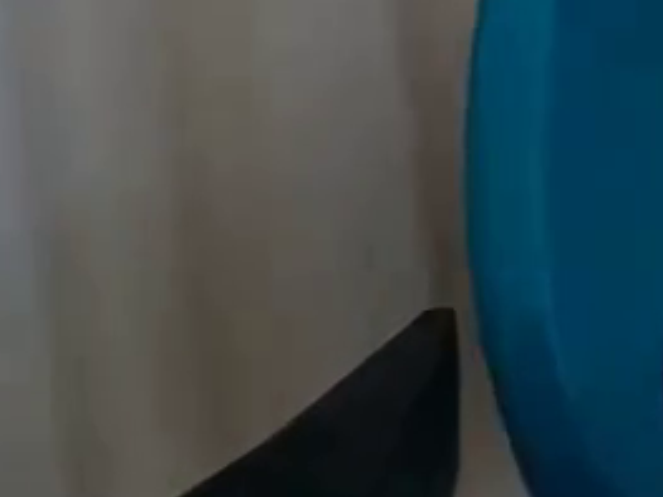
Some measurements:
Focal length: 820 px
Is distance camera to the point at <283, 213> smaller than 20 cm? yes
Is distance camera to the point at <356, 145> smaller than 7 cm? no
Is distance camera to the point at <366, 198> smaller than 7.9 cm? no
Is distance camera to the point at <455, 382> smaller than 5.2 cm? no
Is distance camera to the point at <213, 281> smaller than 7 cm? no
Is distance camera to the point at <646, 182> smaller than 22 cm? yes
